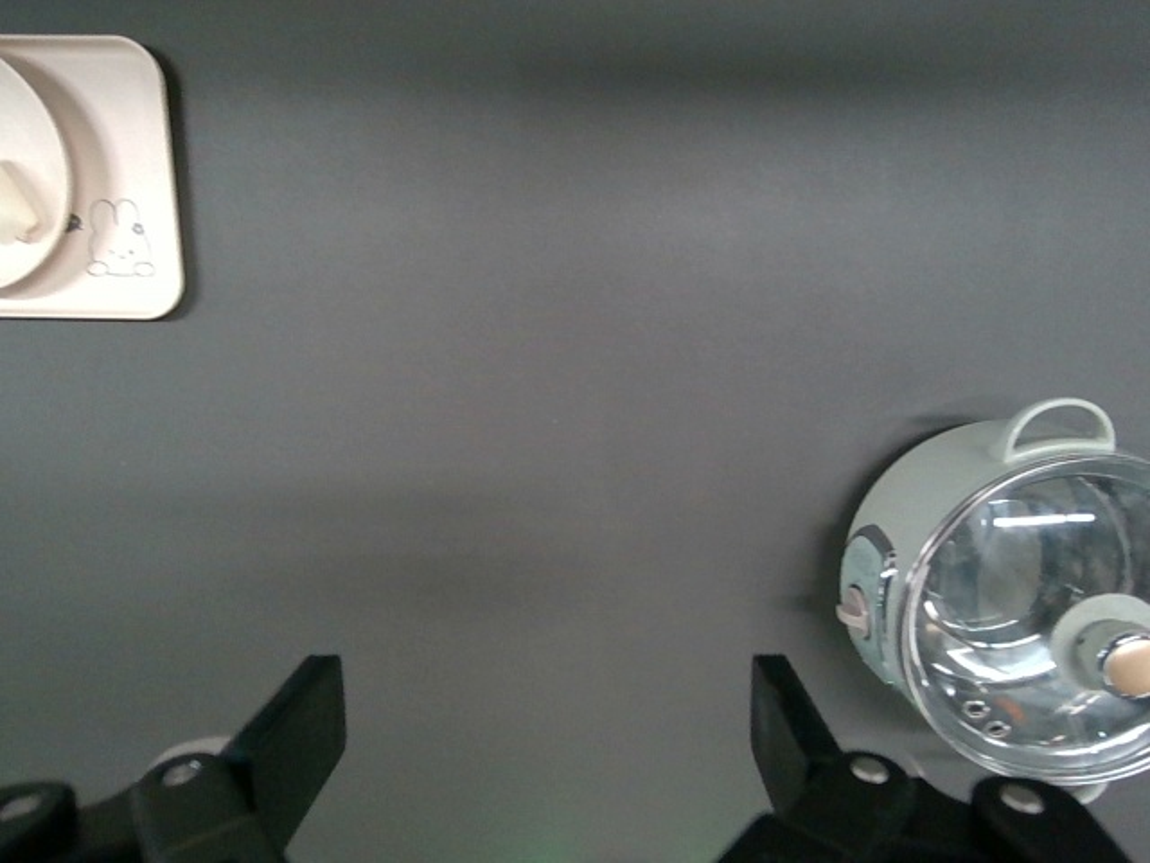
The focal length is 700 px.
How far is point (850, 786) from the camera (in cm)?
10.1
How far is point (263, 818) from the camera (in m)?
0.12
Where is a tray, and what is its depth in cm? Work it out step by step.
Location: (139, 162)
Edge pixels: (91, 36), (91, 317)
Size in the image = 317 - 36 = 281 px
Real size ≈ 22.2 cm
Depth = focal length · real size / size in the image = 700 · 22.2 / 281 = 55.3 cm
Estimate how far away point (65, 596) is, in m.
0.65
